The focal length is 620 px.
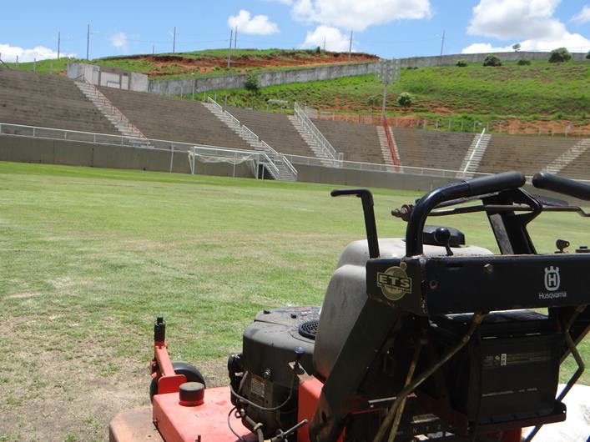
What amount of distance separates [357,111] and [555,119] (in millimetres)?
21745

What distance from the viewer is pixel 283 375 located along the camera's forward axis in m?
2.32

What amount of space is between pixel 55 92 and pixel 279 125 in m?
17.2

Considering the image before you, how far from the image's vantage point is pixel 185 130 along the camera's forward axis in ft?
142

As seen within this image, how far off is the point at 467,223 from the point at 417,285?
15583 mm

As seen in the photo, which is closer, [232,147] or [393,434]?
[393,434]

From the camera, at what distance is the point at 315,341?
6.85 ft

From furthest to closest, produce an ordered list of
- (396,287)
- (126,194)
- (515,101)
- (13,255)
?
(515,101) > (126,194) > (13,255) > (396,287)

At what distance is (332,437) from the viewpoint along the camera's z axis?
181 centimetres

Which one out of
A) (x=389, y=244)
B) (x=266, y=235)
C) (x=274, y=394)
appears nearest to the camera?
(x=389, y=244)

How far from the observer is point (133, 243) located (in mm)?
8812

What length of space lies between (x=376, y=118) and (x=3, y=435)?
2154 inches

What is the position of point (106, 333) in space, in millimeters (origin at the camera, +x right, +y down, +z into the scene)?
(-1395, 830, 4559)

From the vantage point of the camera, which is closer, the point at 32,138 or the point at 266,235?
the point at 266,235

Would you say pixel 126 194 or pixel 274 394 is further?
pixel 126 194

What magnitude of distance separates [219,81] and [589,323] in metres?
78.3

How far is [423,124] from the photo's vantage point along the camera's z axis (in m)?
57.7

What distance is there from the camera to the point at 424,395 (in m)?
1.89

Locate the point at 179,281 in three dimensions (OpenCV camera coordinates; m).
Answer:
(-1.22, 0.63, 6.46)

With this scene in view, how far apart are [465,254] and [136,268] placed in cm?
562

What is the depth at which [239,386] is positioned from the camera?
2.66m

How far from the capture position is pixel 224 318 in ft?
16.9

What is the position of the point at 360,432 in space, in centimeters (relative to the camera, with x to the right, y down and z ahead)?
(21, 67, 196)
